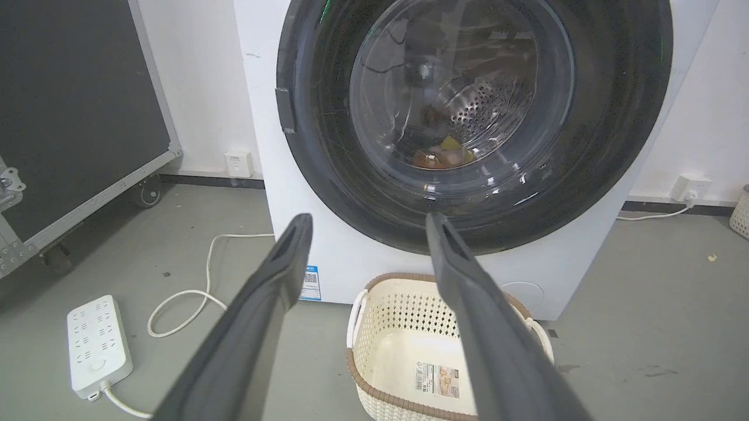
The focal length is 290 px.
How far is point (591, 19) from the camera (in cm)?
31.4
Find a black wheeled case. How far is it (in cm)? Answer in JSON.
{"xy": [70, 105], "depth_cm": 68.3}
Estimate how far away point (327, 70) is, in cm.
38.7
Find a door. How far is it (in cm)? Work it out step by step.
Location: (608, 117)
Edges: (282, 127), (652, 127)
Size in pixels = 652 − 282 = 370 px
True size ≈ 48.4 cm
Distance from the camera = focal length × true size ÷ size in pixels = 290 × 48.4 ÷ 370 = 37.9 cm
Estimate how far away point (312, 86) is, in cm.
38.9
